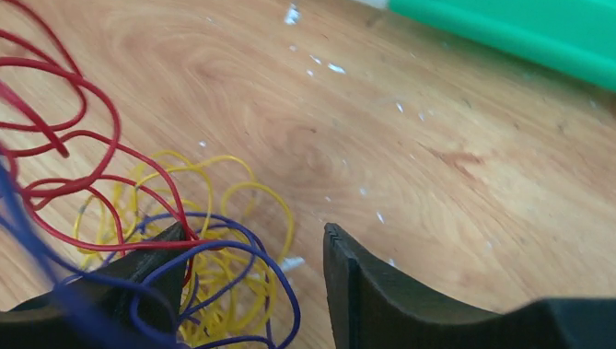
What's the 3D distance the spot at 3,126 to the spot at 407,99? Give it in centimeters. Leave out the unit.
21.7
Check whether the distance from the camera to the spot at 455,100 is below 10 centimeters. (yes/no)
no
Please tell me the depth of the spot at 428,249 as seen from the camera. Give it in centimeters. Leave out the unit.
17.5
